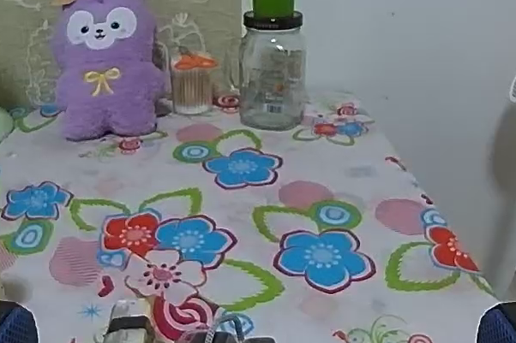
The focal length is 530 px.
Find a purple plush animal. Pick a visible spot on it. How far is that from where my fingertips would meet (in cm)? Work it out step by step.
Where the fingertips would meet: pixel (261, 300), depth ≈ 12.9 cm
Purple plush animal: pixel (111, 85), depth ≈ 62.2 cm
Ahead = object depth − fingertip depth = 62.2 − 12.9 = 49.3 cm
Right of the fingertips ≈ -17.8 cm
Down from the fingertips ≈ -12.2 cm
Straight-line distance = √(ahead² + right² + down²) = √(49.3² + (-17.8)² + (-12.2)²) = 53.8 cm
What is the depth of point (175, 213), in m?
0.485
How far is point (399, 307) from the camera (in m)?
0.368
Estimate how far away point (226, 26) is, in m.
0.747
